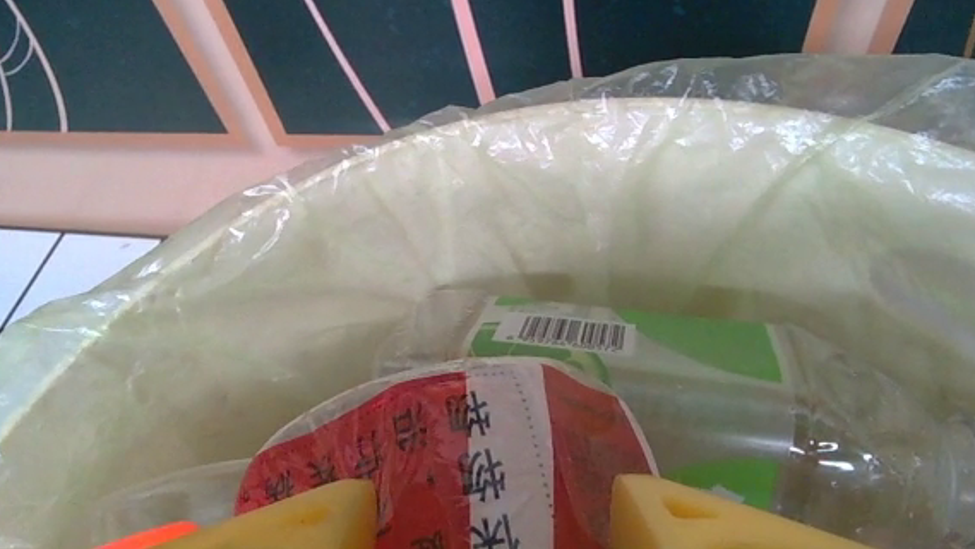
Prompt: If the image were displayed upside down on a monitor, which of the thin plastic liner seen at (867, 227) or the bottle seen at (758, 412) would a viewer see further down the screen?
Response: the thin plastic liner

Prompt: Pushing the thin plastic liner seen at (867, 227) from its left side in the image, would it travel toward the edge or the middle of the photo?
Response: the edge

